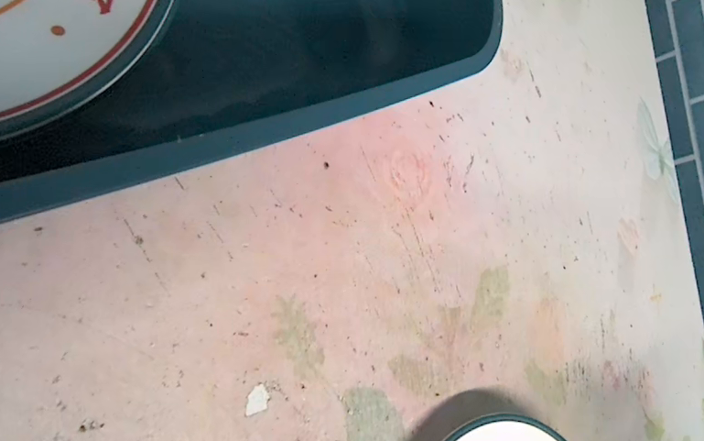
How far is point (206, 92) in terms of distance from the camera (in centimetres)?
26.8

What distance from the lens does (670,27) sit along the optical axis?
0.713 m

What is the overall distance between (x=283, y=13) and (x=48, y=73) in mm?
133

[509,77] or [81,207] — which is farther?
[509,77]

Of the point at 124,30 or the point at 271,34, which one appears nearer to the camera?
the point at 124,30

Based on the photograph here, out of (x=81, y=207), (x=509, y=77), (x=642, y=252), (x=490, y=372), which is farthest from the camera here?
(x=642, y=252)

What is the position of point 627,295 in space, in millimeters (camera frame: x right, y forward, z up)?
(240, 497, -63)

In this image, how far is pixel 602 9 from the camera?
578mm

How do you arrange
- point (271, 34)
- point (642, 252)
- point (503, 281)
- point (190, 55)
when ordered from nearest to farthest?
point (190, 55) → point (271, 34) → point (503, 281) → point (642, 252)

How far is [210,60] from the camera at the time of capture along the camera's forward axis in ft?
0.892

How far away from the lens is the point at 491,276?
14.75 inches

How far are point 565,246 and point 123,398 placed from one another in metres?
0.319

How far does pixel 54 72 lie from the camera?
0.628ft

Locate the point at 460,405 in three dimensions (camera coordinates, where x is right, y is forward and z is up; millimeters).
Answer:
(62, 335, -96)

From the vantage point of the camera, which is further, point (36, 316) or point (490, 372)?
point (490, 372)

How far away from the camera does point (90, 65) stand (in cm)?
19.7

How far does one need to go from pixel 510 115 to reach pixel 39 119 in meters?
0.312

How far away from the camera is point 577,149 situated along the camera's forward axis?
0.485 meters

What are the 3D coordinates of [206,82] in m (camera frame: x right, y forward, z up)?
(-0.056, 0.269, 0.052)

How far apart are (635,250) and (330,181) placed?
351 millimetres

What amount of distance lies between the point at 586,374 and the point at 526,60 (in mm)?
225

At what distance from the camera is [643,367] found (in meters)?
0.492

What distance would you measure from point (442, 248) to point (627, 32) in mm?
409
